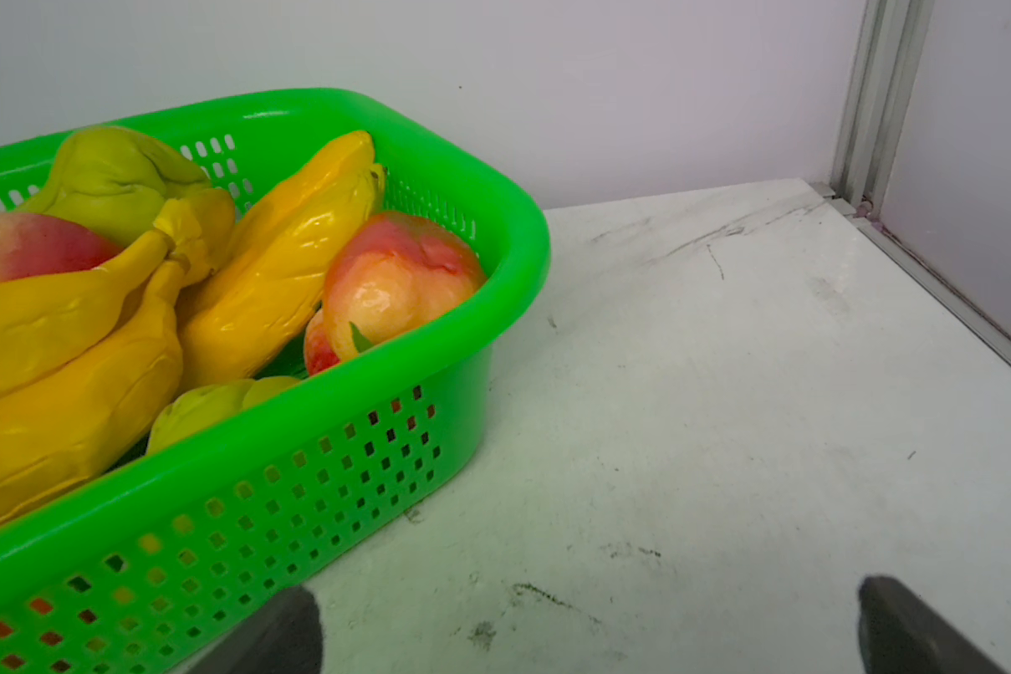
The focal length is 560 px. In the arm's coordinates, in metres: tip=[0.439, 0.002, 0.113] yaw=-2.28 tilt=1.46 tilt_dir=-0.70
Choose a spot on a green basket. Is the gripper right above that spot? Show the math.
Green basket: pixel (395, 367)
Where the gripper would land: below the image
Offset right in the image ≈ -0.046 m
Offset up in the image ≈ 0.061 m
Image right, in the arm's axes = (cos(yaw), sin(yaw)) = (cos(-2.28), sin(-2.28)) = (-0.651, -0.759)
Image up, in the arm's axes = (-sin(yaw), cos(yaw)) = (0.759, -0.651)
Move = offset right × image right + offset up × image up = -0.046 × (-0.651, -0.759) + 0.061 × (0.759, -0.651) = (0.076, -0.005) m
New position = tip + move = (0.439, 0.002) + (0.076, -0.005) = (0.515, -0.003) m
Length of the move = √(0.076² + (-0.005)²) = 0.076 m
Lined up (within 0.02 m)? 0.076 ≥ 0.02, so no
